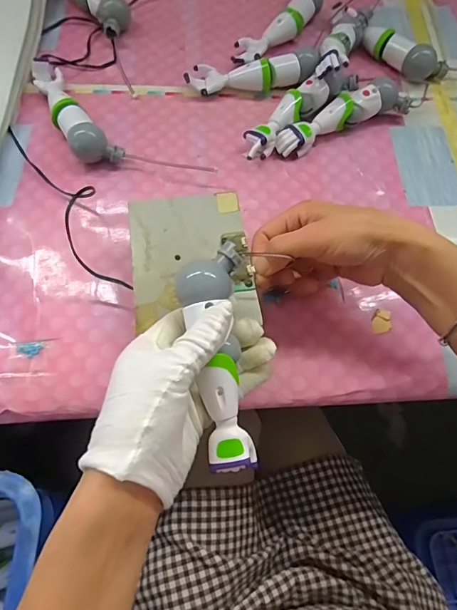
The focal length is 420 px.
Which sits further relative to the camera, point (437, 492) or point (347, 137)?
point (437, 492)

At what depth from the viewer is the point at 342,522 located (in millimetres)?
466

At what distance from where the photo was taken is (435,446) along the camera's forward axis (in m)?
1.028

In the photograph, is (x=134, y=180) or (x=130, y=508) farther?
(x=134, y=180)

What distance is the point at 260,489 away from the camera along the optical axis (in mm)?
499

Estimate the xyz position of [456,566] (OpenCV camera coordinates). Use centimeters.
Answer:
(35.1, 40.1, 65.0)

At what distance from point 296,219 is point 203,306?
4.37 inches

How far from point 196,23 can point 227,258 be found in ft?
1.335

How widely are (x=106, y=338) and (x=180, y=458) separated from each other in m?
0.151

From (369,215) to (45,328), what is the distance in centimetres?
27.2

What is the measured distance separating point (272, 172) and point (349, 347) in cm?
19.7

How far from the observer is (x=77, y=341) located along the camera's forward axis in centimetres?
35.3

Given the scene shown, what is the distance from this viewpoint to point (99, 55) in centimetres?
49.4

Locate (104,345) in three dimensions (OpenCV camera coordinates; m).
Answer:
(-0.104, 0.034, 0.353)

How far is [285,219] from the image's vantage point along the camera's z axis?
32.8cm

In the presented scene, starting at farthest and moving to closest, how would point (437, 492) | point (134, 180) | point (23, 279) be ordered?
point (437, 492)
point (134, 180)
point (23, 279)

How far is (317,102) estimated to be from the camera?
1.464 feet

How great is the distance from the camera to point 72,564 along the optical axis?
8.25 inches

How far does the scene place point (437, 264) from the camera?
0.287m

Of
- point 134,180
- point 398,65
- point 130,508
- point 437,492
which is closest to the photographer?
point 130,508

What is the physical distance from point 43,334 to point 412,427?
3.219 ft

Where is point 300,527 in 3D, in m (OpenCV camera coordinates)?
(0.080, 0.248, 0.470)

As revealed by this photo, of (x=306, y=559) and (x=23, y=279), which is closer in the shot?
(x=23, y=279)
